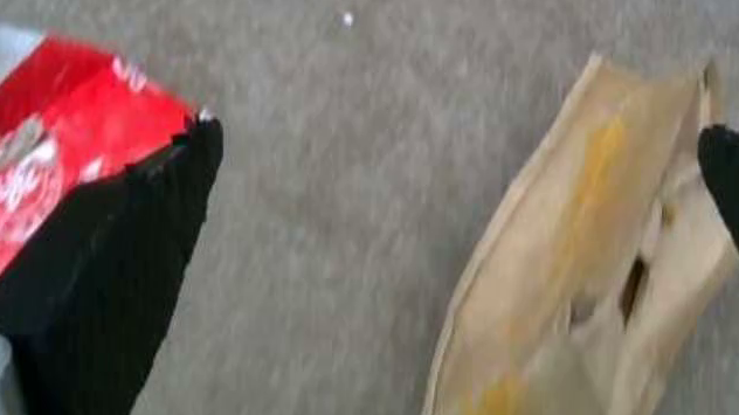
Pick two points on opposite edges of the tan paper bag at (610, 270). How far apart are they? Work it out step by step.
Physical span: about 9.9 cm
Edge pixels: (498, 209), (697, 317)
Span in the image = sqrt((697 - 498)^2 + (317 - 209)^2) = 226 px
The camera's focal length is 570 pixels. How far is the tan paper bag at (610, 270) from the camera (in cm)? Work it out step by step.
Depth = focal length * physical span / span in the image = 570 * 9.9 / 226 = 25.0 cm
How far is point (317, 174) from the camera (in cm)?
31.3
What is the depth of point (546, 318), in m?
0.223
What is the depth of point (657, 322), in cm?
25.7
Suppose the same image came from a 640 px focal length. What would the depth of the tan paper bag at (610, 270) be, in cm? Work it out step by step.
Depth = focal length * physical span / span in the image = 640 * 9.9 / 226 = 28.0 cm
